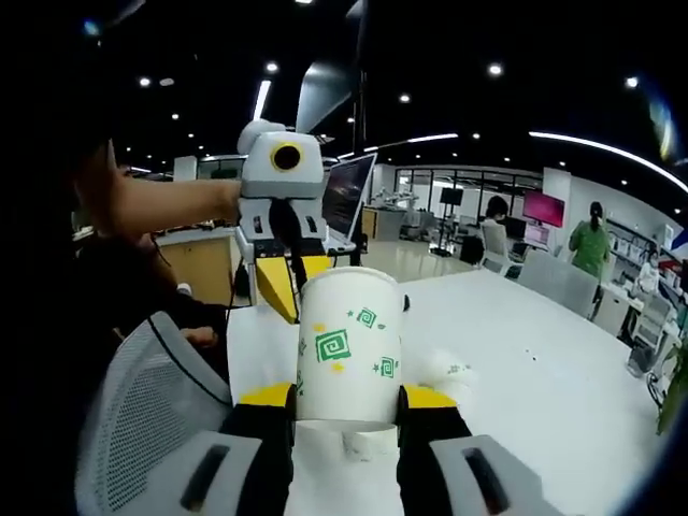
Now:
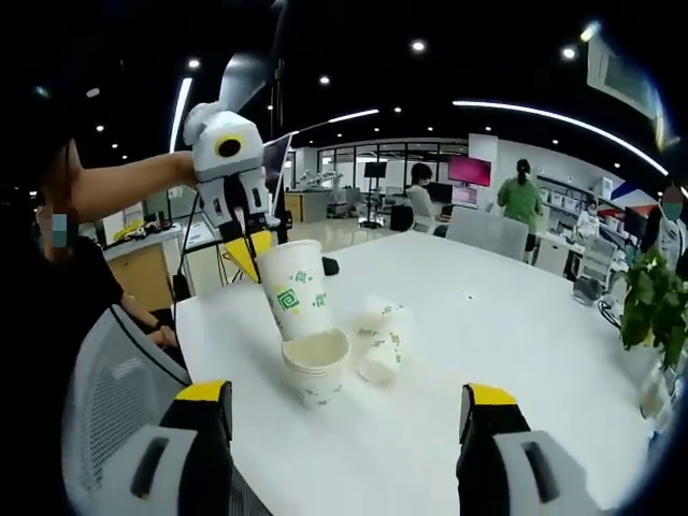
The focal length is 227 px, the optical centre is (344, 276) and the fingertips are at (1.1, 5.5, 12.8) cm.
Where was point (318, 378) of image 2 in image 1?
[365, 439]
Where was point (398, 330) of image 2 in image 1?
[459, 395]
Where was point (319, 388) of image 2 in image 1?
[365, 447]
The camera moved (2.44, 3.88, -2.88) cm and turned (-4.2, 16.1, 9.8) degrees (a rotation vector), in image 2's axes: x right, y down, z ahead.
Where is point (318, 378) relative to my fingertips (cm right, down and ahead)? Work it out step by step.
In image 1: (365, 439)
Lens distortion: too large to triangulate
Depth ≈ 21.0 cm
Right of the camera ≈ -2.6 cm
Down from the camera ≈ 10.3 cm
From the fingertips = (right, down, depth) - fingertips = (-2.6, 10.3, 21.0) - (1.1, 5.5, 12.8) = (-3.7, 4.8, 8.2) cm
Between the fingers? no
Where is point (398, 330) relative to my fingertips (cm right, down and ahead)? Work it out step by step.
In image 1: (459, 395)
Lens distortion: too large to triangulate
Depth ≈ 30.8 cm
Right of the camera ≈ 7.6 cm
Down from the camera ≈ 7.6 cm
From the fingertips = (right, down, depth) - fingertips = (7.6, 7.6, 30.8) - (1.1, 5.5, 12.8) = (6.5, 2.1, 18.0) cm
Between the fingers? no
